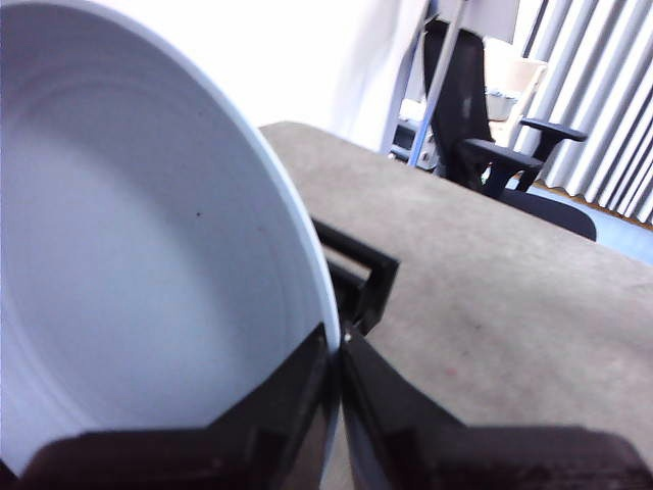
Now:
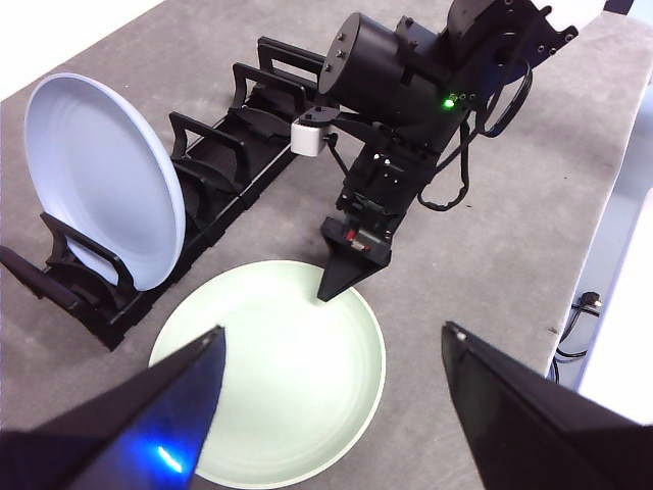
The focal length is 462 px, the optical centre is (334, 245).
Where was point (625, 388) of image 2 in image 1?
out of view
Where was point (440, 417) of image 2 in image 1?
out of view
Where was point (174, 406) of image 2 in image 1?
on the gripper
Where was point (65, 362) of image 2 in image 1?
out of view
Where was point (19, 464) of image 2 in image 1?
on the gripper
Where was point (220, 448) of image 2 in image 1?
out of view
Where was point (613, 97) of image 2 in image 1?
out of view
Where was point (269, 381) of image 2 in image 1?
out of view
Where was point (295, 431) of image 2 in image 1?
out of view
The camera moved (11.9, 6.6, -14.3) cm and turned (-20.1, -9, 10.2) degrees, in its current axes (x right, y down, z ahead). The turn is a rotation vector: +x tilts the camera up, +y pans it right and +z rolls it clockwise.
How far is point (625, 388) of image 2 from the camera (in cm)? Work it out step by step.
Same point in image 1: out of view, so can't triangulate
Depth ~ 39.3 cm
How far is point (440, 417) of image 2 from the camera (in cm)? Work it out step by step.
Same point in image 1: out of view, so can't triangulate
Depth ~ 38.3 cm
